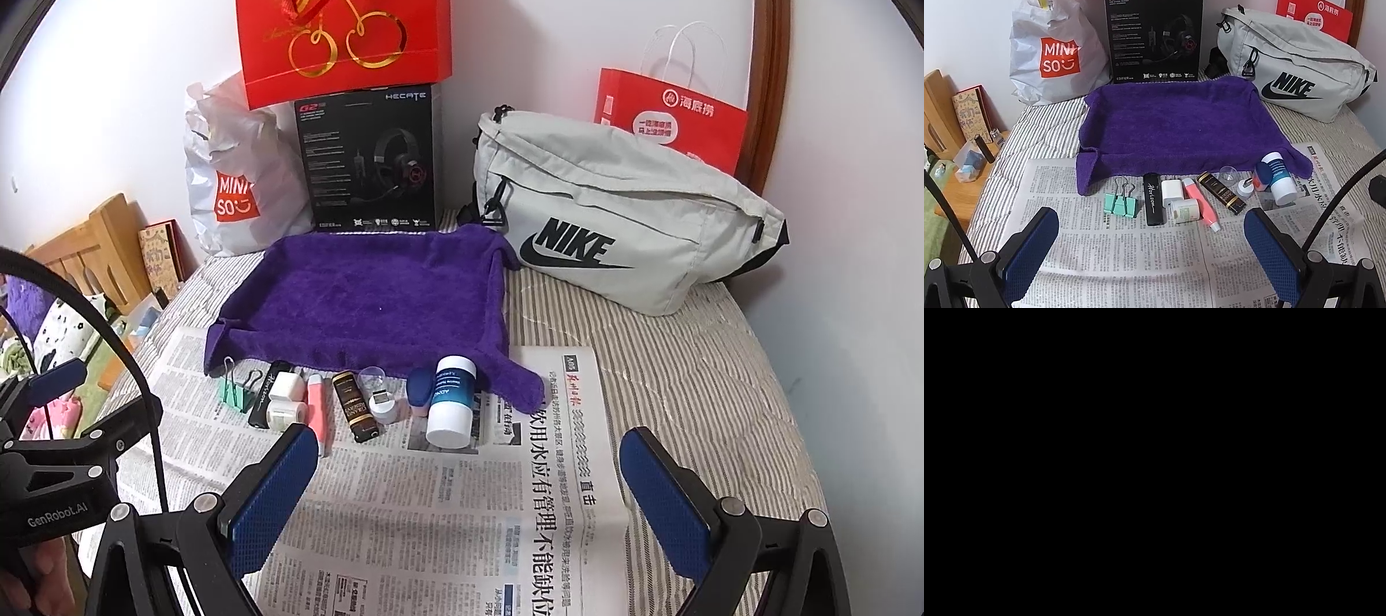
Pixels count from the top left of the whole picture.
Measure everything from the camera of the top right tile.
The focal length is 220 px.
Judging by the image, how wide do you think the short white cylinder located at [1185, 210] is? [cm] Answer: Approx. 3.4 centimetres.
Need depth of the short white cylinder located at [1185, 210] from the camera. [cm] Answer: Approx. 25.6 centimetres.
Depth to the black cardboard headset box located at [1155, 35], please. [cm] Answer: Approx. 44.9 centimetres.
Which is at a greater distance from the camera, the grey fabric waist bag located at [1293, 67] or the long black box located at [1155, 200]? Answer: The grey fabric waist bag.
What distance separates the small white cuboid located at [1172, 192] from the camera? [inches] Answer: Approx. 11.0 inches.
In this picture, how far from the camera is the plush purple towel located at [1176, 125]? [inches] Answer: Approx. 15.8 inches.
